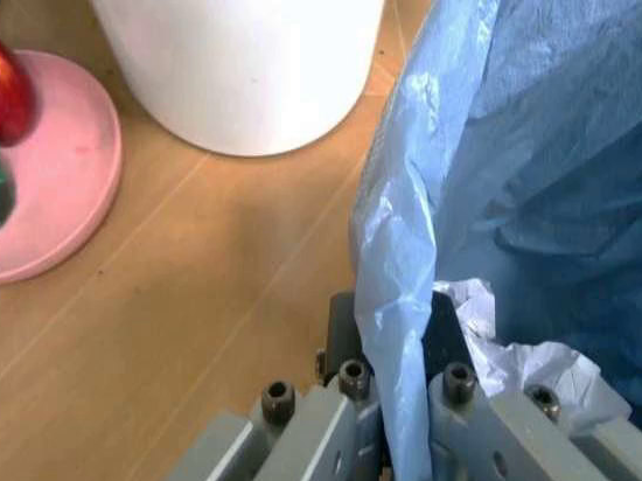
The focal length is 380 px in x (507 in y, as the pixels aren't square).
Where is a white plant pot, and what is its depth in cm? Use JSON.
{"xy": [243, 76], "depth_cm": 37.6}
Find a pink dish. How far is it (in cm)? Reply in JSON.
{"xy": [64, 166], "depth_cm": 41.6}
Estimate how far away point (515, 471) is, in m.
0.070
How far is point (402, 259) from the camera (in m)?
0.092
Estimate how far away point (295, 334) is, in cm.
41.7
